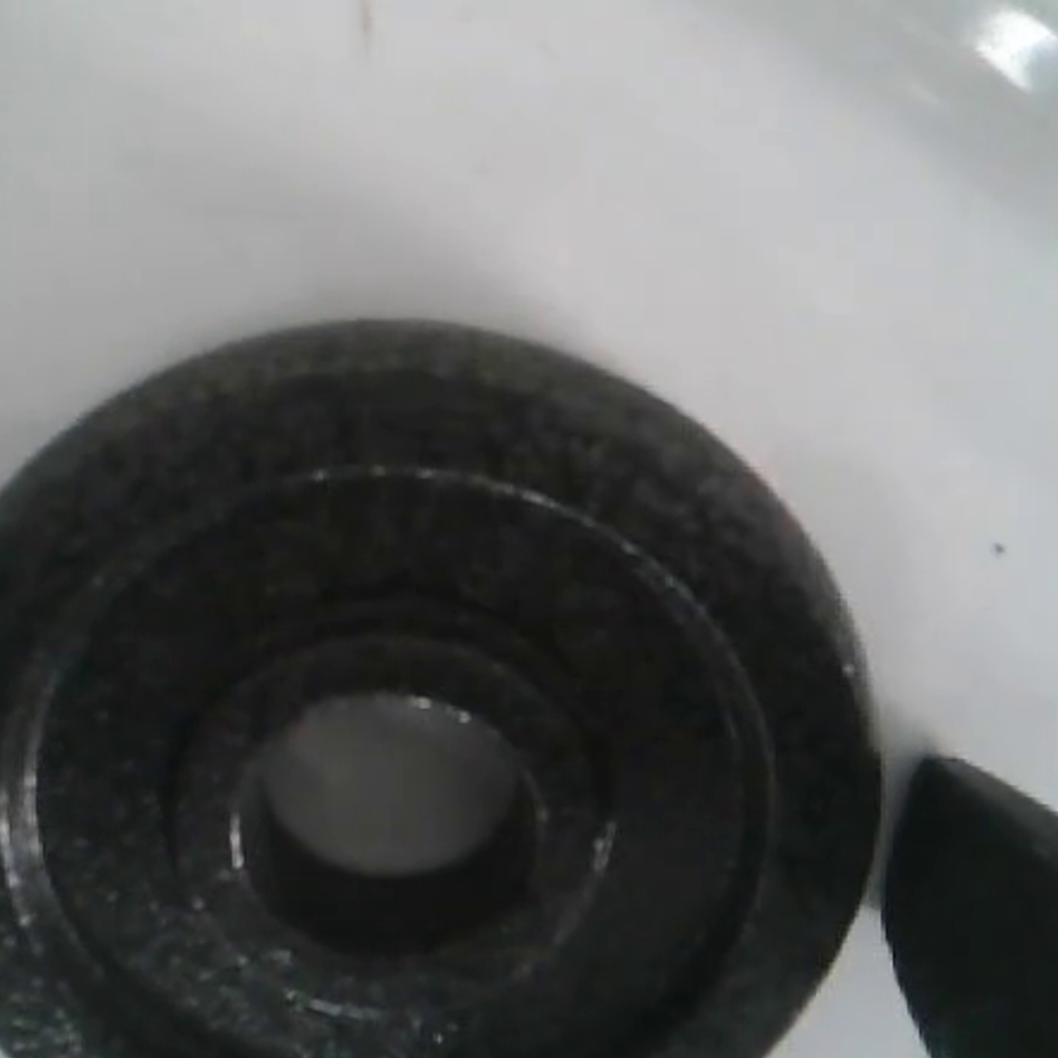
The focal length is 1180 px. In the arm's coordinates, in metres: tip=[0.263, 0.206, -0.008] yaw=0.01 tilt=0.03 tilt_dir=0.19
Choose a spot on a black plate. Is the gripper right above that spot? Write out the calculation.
Black plate: at (388, 432)
Going straight down, the gripper lands at: (423, 837)
Offset right in the picture ≈ -0.004 m
Offset up in the picture ≈ 0.046 m
Picture right, in the arm's axes = (cos(yaw), sin(yaw)) = (cos(0.01), sin(0.01)) = (1.000, 0.010)
Picture up, in the arm's axes = (-sin(yaw), cos(yaw)) = (-0.010, 1.000)
Move = offset right · picture right + offset up · picture up = -0.004 · (1.000, 0.010) + 0.046 · (-0.010, 1.000) = (-0.004, 0.046) m
Goal = tip + move = (0.263, 0.206) + (-0.004, 0.046) = (0.259, 0.252) m
Distance to move = √((-0.004)² + 0.046²) = 0.046 m
Lined up (within 0.02 m)? 0.046 ≥ 0.02, so no
